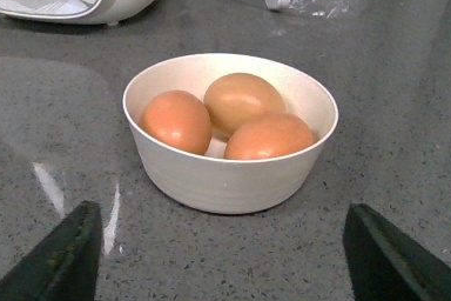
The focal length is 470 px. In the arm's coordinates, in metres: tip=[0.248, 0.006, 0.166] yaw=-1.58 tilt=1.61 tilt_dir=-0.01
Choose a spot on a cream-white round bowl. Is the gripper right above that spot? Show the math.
Cream-white round bowl: pixel (211, 184)
Where the gripper would land: below the image
Offset right in the image ~ 0.008 m
Offset up in the image ~ 0.109 m
Image right, in the arm's axes = (cos(yaw), sin(yaw)) = (cos(-1.58), sin(-1.58)) = (-0.009, -1.000)
Image up, in the arm's axes = (-sin(yaw), cos(yaw)) = (1.000, -0.009)
Move = offset right * image right + offset up * image up = 0.008 * (-0.009, -1.000) + 0.109 * (1.000, -0.009) = (0.109, -0.009) m
Goal = tip + move = (0.248, 0.006) + (0.109, -0.009) = (0.357, -0.003) m
Length of the move = sqrt(0.109**2 + (-0.009)**2) = 0.109 m
Lined up (within 0.02 m)? 0.109 >= 0.02, so no
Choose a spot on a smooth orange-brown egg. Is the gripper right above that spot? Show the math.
Smooth orange-brown egg: pixel (237, 98)
Where the gripper would land: below the image
Offset right in the image ~ 0.026 m
Offset up in the image ~ 0.175 m
Image right, in the arm's axes = (cos(yaw), sin(yaw)) = (cos(-1.58), sin(-1.58)) = (-0.009, -1.000)
Image up, in the arm's axes = (-sin(yaw), cos(yaw)) = (1.000, -0.009)
Move = offset right * image right + offset up * image up = 0.026 * (-0.009, -1.000) + 0.175 * (1.000, -0.009) = (0.175, -0.028) m
Goal = tip + move = (0.248, 0.006) + (0.175, -0.028) = (0.423, -0.022) m
Length of the move = sqrt(0.175**2 + (-0.028)**2) = 0.177 m
Lined up (within 0.02 m)? 0.177 >= 0.02, so no
